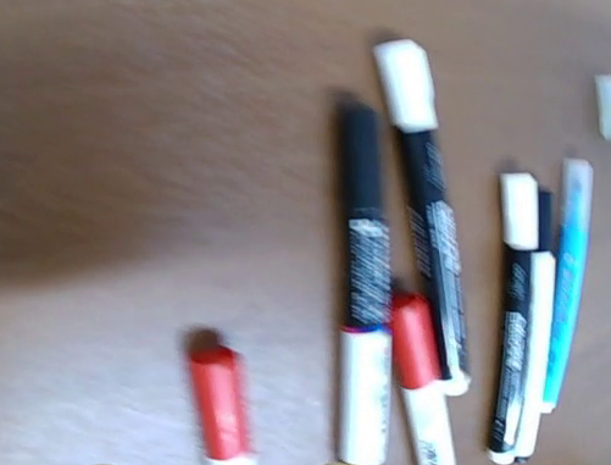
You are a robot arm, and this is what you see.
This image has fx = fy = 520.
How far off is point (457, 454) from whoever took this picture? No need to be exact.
about 23 centimeters
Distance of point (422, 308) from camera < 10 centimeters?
no
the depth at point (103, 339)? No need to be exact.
about 16 centimeters
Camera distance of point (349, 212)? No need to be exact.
about 18 centimeters
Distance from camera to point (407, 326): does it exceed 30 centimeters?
no
